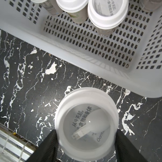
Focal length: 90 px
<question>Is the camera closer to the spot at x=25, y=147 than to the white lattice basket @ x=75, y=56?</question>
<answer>No.</answer>
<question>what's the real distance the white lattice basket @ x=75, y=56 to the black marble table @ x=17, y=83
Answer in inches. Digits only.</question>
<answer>9.6</answer>
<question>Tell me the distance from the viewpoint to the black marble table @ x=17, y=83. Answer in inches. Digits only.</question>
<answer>11.6</answer>
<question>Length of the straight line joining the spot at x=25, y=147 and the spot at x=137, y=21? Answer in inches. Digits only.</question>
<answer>18.0</answer>
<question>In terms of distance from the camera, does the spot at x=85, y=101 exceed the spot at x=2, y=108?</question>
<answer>No.</answer>
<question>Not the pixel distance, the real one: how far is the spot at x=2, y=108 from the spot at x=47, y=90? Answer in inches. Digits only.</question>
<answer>6.6</answer>
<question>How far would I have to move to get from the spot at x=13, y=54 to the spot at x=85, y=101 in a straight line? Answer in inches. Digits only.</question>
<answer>12.2</answer>
